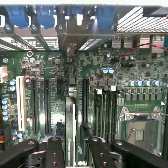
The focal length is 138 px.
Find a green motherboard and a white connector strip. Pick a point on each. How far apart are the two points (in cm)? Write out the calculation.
Green motherboard: pixel (55, 70), depth ≈ 21.9 cm
White connector strip: pixel (20, 101), depth ≈ 21.2 cm
Offset in the image plane ≈ 7.4 cm
Depth offset = 21.9 - 21.2 = 0.7 cm
Straight-line distance = √(offset in the image plane² + depth offset²) = √(7.4² + 0.7²) = 7.4 cm
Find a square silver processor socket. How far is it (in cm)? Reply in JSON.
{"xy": [139, 129], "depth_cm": 23.4}
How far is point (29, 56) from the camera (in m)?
0.215
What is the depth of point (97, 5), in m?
0.069
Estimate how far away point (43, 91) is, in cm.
22.3
